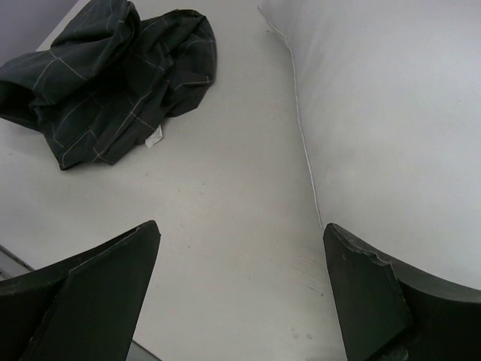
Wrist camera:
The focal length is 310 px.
### Horizontally speaking, is the pillow at (396, 119) right of the tool tip?
Yep

### how far forward along the approach axis is the pillow at (396, 119) relative to the finger tips
(Unit: centimeters) A rough figure will do. Tell me briefly.
Approximately 10 cm.

